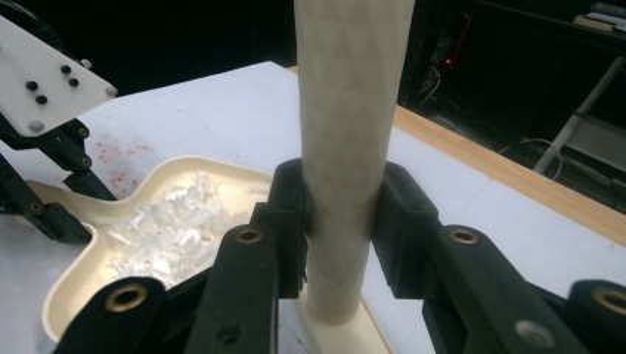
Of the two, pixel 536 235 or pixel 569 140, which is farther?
pixel 569 140

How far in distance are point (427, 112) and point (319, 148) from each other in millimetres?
1893

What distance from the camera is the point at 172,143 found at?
34.5 centimetres

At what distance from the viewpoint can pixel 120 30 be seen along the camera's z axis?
80.9 cm

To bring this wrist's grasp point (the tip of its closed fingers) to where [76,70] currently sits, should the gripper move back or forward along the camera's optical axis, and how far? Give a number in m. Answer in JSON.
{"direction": "forward", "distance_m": 0.056}

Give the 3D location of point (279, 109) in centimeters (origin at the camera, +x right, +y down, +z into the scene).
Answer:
(-4.3, -9.2, 43.1)

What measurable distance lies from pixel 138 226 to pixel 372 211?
0.220m

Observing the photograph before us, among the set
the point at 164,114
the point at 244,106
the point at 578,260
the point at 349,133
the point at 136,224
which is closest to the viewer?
the point at 349,133

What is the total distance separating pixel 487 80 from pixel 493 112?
0.166 m

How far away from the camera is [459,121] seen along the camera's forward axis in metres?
1.808

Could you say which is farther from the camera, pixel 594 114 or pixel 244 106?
pixel 594 114

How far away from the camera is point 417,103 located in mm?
1750

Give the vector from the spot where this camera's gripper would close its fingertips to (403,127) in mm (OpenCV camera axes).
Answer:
(124, -81, 350)

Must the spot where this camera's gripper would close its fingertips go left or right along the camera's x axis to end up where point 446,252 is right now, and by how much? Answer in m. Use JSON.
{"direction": "right", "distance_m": 0.020}

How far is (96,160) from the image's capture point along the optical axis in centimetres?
31.2

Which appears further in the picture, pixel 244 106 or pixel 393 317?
pixel 244 106

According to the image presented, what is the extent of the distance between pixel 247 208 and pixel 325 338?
16.1 cm

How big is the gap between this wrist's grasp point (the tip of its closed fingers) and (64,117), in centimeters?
16.0

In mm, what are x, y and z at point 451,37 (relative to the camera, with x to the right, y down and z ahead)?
(739, -746, 1689)

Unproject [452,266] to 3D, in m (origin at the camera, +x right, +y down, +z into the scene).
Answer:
(0.028, 0.018, 0.064)

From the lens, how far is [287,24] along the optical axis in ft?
4.093

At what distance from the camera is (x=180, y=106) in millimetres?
408

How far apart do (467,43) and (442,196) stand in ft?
5.462

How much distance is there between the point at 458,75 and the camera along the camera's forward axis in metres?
1.763

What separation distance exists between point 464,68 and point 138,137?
5.867 feet

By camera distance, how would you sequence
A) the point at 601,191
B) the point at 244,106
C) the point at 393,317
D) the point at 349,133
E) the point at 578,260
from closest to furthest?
the point at 349,133
the point at 393,317
the point at 578,260
the point at 244,106
the point at 601,191

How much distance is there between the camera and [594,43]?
0.817 m
